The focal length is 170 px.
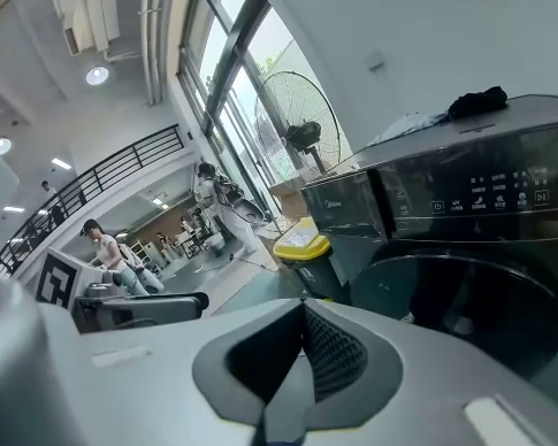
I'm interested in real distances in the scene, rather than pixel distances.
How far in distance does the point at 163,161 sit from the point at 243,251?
143.09 inches

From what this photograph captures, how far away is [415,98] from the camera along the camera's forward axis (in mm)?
572

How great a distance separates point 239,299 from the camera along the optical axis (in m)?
1.783

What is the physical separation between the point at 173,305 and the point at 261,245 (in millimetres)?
2720

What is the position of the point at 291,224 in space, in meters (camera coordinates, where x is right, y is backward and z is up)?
(0.106, -1.472, -0.015)

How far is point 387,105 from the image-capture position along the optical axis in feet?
2.321

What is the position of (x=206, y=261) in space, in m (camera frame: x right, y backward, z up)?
(-1.698, -3.951, -0.896)

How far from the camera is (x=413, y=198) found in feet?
0.662

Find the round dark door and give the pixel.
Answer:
(478,307)

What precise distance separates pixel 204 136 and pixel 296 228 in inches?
162.78

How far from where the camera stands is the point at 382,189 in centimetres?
23.7

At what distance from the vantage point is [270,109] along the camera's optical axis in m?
1.877

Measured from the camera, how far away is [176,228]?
6.386 m

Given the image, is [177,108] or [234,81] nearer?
[234,81]

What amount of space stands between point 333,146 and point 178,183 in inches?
235.20

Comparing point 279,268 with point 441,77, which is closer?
point 441,77

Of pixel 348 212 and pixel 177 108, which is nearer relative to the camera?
pixel 348 212

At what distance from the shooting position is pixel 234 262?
288.3cm
